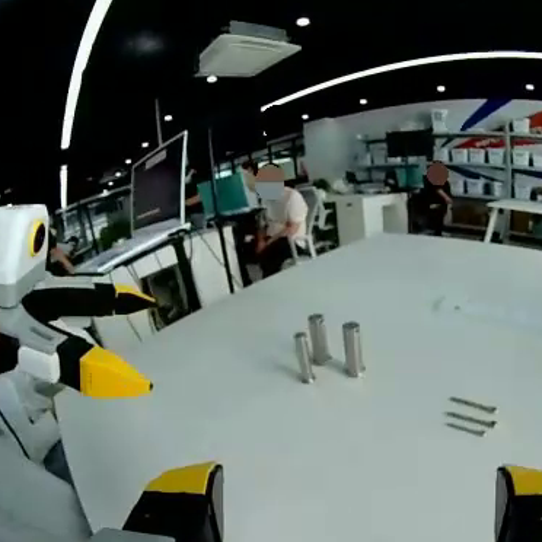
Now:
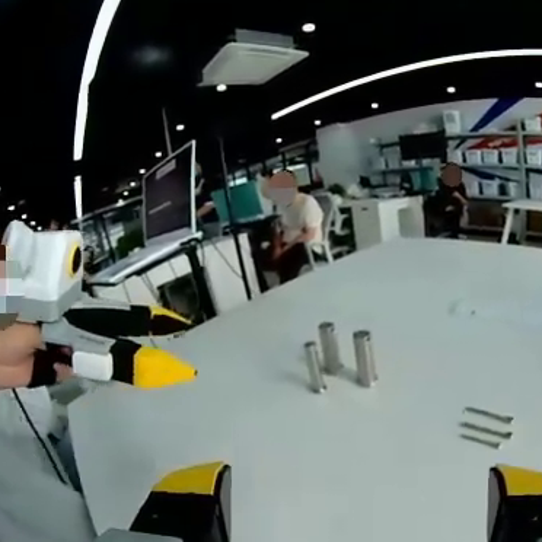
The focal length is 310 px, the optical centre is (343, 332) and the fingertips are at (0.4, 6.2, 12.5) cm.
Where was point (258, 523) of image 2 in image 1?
[251, 519]
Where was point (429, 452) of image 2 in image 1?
[416, 440]
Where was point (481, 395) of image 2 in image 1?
[466, 387]
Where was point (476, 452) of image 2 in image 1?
[463, 441]
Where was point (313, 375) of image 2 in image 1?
[303, 365]
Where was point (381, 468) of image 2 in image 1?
[370, 456]
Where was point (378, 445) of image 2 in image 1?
[367, 433]
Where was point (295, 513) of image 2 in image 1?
[287, 505]
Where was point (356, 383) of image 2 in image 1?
[344, 374]
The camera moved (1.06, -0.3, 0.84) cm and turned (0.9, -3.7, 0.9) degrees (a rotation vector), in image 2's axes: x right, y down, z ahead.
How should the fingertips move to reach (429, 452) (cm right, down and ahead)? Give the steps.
Same point in image 1: (416, 440)
Lens distortion: too large to triangulate
Estimated depth: about 25.6 cm
Right of the camera: about 7.7 cm
Down from the camera: about 10.7 cm
Offset = (right, down, depth) - fingertips = (7.7, 10.7, 25.6) - (0.4, 6.2, 12.5) = (7.3, 4.5, 13.1) cm
Between the fingers? no
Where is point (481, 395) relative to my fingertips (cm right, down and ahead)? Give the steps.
Same point in image 1: (466, 387)
Lens distortion: too large to triangulate
Estimated depth: about 31.1 cm
Right of the camera: about 15.1 cm
Down from the camera: about 6.9 cm
Offset = (right, down, depth) - fingertips = (15.1, 6.9, 31.1) - (0.4, 6.2, 12.5) = (14.7, 0.7, 18.6) cm
Between the fingers? no
